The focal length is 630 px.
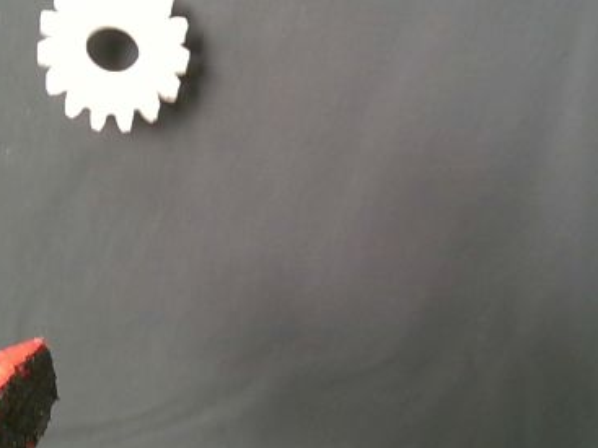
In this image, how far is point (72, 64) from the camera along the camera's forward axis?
0.167 m

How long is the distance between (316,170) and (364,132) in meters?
0.019

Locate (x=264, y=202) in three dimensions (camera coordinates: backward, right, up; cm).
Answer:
(-20.0, -1.1, 0.7)

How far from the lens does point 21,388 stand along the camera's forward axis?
0.086m

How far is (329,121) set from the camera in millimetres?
194

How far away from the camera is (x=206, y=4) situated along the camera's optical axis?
18.7cm

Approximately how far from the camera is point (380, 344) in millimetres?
209

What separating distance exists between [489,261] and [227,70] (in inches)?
4.05

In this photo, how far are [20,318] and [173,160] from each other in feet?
0.244

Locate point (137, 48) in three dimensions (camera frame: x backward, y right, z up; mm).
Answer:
(-177, -46, 50)

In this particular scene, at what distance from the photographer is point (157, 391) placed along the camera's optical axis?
213mm

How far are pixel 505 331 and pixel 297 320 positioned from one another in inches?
2.72

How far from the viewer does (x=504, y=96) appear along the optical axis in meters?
0.193

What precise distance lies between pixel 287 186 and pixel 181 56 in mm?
53

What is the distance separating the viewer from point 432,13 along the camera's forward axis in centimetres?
18.8

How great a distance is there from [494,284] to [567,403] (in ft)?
0.166

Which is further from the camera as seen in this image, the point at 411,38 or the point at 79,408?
the point at 79,408

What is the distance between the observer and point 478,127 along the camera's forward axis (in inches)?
7.67

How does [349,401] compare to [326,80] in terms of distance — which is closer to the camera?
[326,80]

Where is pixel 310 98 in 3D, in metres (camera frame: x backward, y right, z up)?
(-0.193, 0.004, 0.039)
